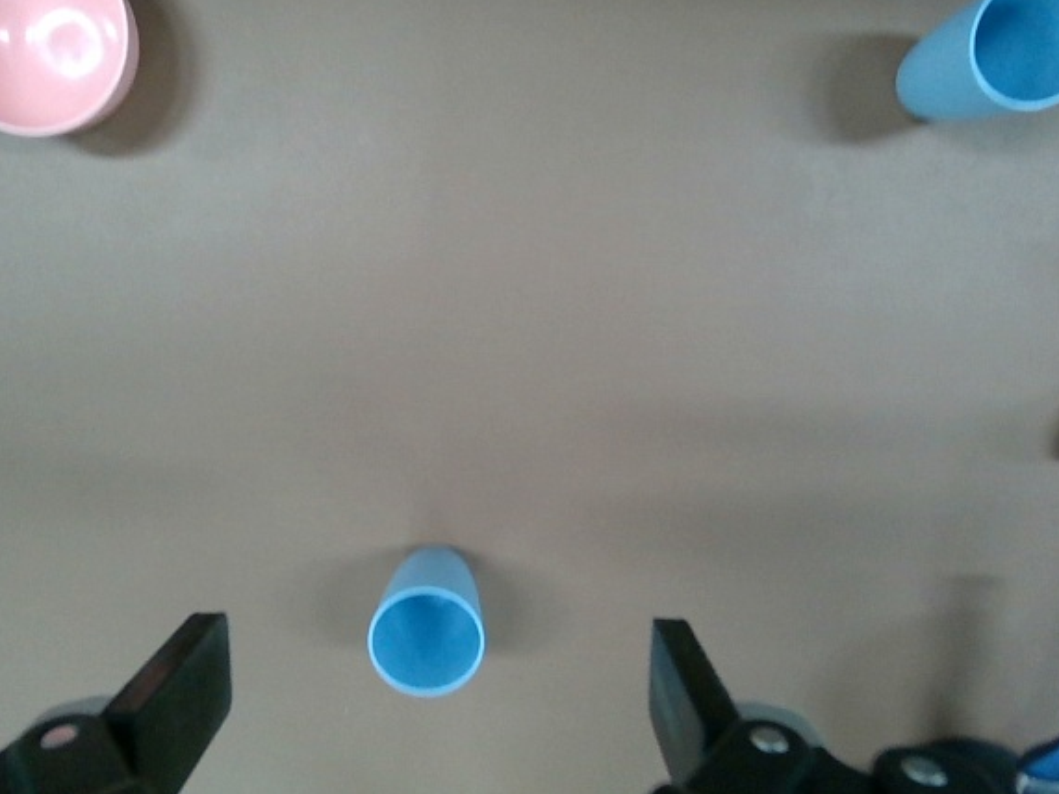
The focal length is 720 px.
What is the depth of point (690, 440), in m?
0.57
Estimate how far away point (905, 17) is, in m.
0.51
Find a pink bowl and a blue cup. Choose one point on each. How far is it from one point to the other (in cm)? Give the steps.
Pink bowl: pixel (30, 41), depth ≈ 50.6 cm
Blue cup: pixel (425, 640), depth ≈ 54.9 cm
Offset across the image ≈ 52.1 cm
Depth offset = 54.9 − 50.6 = 4.3 cm
Distance = √(offset across the image² + depth offset²) = √(52.1² + 4.3²) = 52.3 cm
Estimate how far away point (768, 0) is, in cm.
51.3
